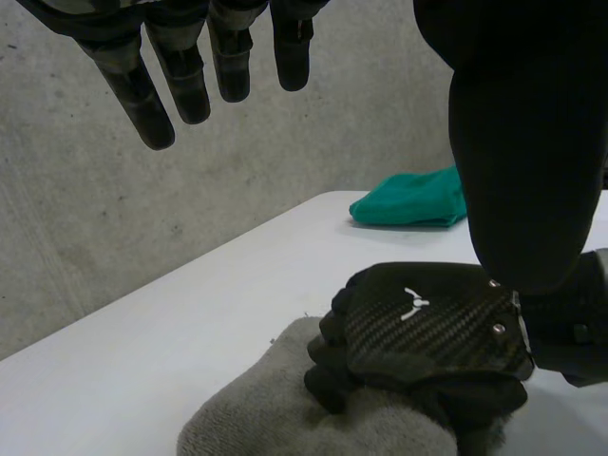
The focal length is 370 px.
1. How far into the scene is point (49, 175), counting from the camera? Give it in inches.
23.1 inches
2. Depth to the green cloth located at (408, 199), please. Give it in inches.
24.3 inches
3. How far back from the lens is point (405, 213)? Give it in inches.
24.2 inches
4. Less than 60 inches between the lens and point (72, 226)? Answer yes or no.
yes
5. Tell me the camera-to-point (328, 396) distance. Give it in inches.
8.8 inches
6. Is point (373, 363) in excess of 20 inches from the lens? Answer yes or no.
no
